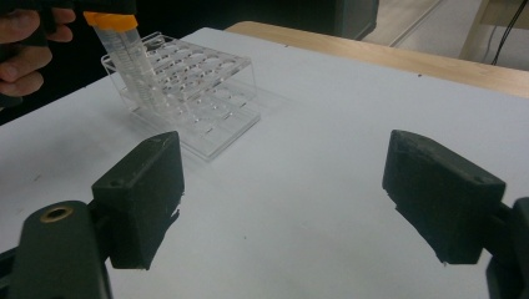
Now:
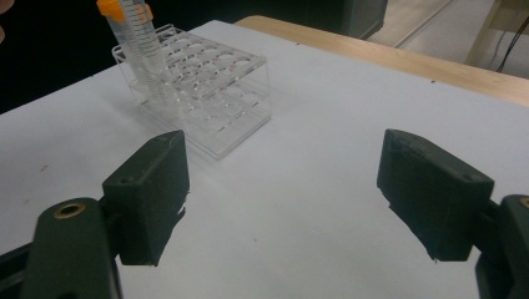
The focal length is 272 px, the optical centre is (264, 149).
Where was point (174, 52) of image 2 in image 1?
[161, 59]
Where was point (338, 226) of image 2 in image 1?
[327, 220]
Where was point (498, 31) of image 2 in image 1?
[489, 26]
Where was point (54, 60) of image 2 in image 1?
[49, 74]
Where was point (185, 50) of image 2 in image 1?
[172, 56]
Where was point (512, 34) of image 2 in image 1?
[503, 28]
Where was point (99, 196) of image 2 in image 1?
[88, 199]
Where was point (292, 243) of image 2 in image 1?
[282, 239]
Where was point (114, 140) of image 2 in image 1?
[106, 147]
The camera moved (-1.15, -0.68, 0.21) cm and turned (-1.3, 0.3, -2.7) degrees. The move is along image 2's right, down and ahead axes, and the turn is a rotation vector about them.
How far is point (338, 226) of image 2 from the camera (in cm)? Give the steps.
In image 1: (327, 220)
Lens distortion: small
Corrected for the turn = (327, 220) rotated by (1.3, -0.3, 2.7) degrees = (322, 216)
Parallax in x = 322 - 338 = -16 px
Pixels from centre = 322 - 264 = 58 px
Depth = (focal length × move right - pixels from centre × move ahead) / parallax = (272 × (-1.15) - 58 × 0.21) / (-16) = (-312.8 - 12.18) / (-16) = -324.98 / (-16) = 20.3 cm
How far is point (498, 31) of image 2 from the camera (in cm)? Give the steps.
In image 1: (489, 26)
Lens distortion: small
Corrected for the turn = (489, 26) rotated by (1.3, -0.3, 2.7) degrees = (495, 30)
Parallax in x = 495 - 498 = -3 px, too small to triangulate
Estimated depth ≈ 115.6 cm
